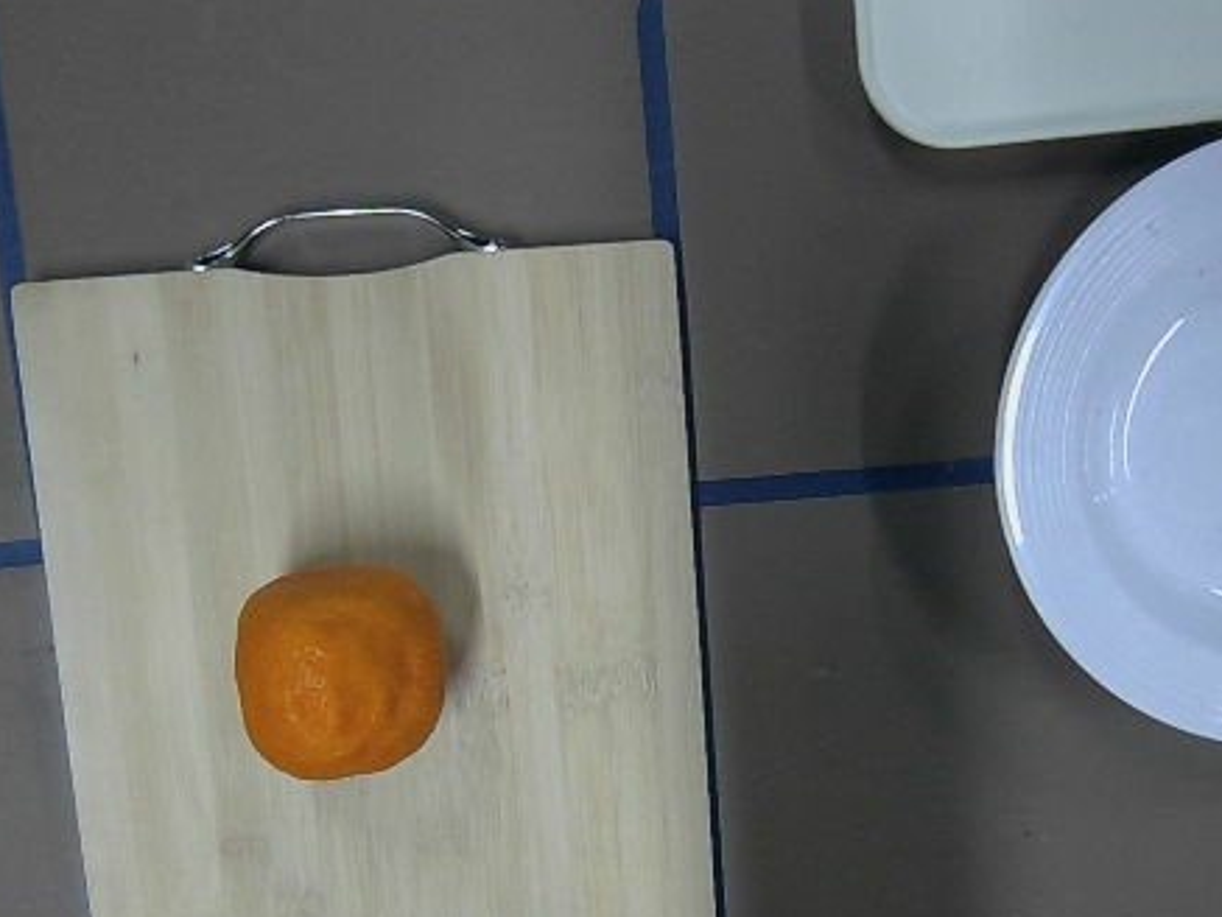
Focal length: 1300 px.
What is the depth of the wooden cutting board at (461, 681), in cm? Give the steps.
Actual span ≈ 24.3 cm
Edge pixels: (64, 709), (698, 665)
Span in the image = √((698 - 64)² + (709 - 665)²) = 636 px
Depth = focal length · actual span / span in the image = 1300 · 24.3 / 636 = 49.7 cm
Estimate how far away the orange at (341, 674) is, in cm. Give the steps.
Actual span ≈ 7.1 cm
Edge pixels: (341, 568), (341, 775)
Span in the image = 775 - 568 = 207 px
Depth = focal length · actual span / span in the image = 1300 · 7.1 / 207 = 44.6 cm
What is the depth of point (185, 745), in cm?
49.7
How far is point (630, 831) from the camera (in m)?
0.505
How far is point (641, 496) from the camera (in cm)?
48.6
